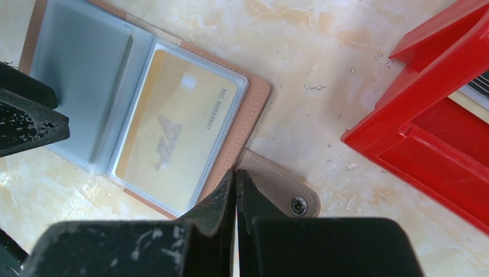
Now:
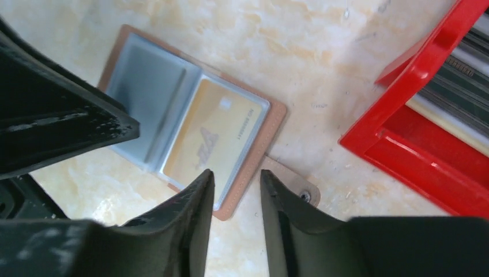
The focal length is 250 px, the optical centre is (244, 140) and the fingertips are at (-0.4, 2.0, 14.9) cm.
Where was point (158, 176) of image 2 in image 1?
[110, 179]
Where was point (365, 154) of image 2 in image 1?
[379, 156]
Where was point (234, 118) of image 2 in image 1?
[202, 102]
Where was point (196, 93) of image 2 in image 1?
[149, 69]
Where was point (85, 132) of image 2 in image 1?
out of view
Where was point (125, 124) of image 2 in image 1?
[41, 122]
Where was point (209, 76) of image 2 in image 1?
[166, 45]
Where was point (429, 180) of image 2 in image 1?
[458, 188]
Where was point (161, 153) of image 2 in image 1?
[112, 149]
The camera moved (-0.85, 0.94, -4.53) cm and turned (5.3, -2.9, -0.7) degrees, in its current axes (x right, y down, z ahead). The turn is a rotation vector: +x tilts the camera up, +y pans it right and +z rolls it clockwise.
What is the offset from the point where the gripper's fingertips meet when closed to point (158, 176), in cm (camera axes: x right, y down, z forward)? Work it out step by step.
Match in image 1: (110, 179)
Lens distortion: small
With the camera's turn undone = (110, 179) rotated by (-5.3, 2.9, 0.7) degrees = (123, 200)
Shift in x = 123 - 158 = -35 px
Pixels from centre = 123 - 244 = -121 px
Depth = (focal length · move right - pixels from centre · move ahead) / shift = (250 · (-0.85) - (-121) · (-4.53)) / (-35) = (-212.5 - 548.13) / (-35) = -760.63 / (-35) = 21.7 cm
Right of the camera = (x - centre x) · depth / focal length = (158 - 244) · 21.7 / 250 = -7.5 cm
Down from the camera = (y - centre y) · depth / focal length = (176 - 140) · 21.7 / 250 = 3.1 cm
Offset = (right, down, depth) - fingertips = (-7.5, 3.1, 21.7) - (-0.4, 2.0, 14.9) = (-7.1, 1.1, 6.8) cm
Would closing now pinch that exact spot? no
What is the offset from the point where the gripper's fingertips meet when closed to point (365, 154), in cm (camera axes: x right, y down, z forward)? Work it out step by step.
Match in image 1: (379, 156)
Lens distortion: small
With the camera's turn undone = (379, 156) rotated by (-5.3, 2.9, 0.7) degrees = (397, 182)
Shift in x = 397 - 365 = 32 px
Pixels from centre = 397 - 244 = 153 px
Depth = (focal length · move right - pixels from centre · move ahead) / shift = (250 · (-0.85) - 153 · (-4.53)) / 32 = (-212.5 - (-693.09)) / 32 = 480.59 / 32 = 15.0 cm
Right of the camera = (x - centre x) · depth / focal length = (365 - 244) · 15.0 / 250 = 7.3 cm
Down from the camera = (y - centre y) · depth / focal length = (154 - 140) · 15.0 / 250 = 0.8 cm
Offset = (right, down, depth) - fingertips = (7.3, 0.8, 15.0) - (-0.4, 2.0, 14.9) = (7.7, -1.2, 0.1) cm
Would closing now pinch that exact spot? no
